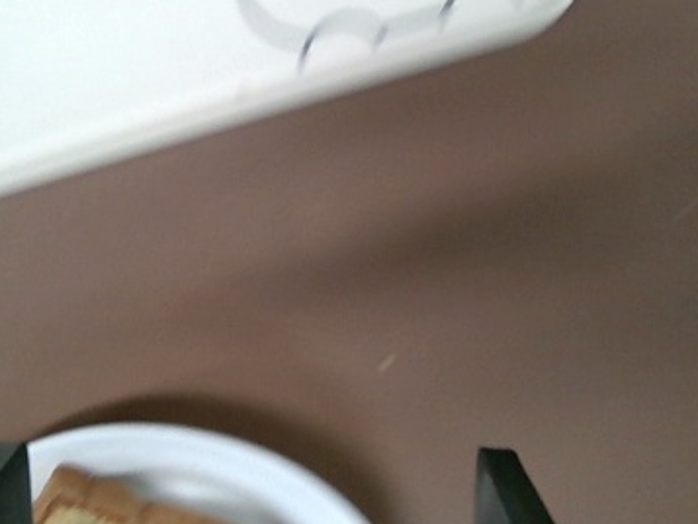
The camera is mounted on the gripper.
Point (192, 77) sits 28.1 centimeters from the camera.
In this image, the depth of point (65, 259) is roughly 30.9 centimeters.
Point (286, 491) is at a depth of 32.1 centimeters.
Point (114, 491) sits 32.3 centimeters from the camera.
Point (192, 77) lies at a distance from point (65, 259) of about 9.4 centimeters.
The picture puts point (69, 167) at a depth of 29.3 centimeters.
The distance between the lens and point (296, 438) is 34.1 centimeters.
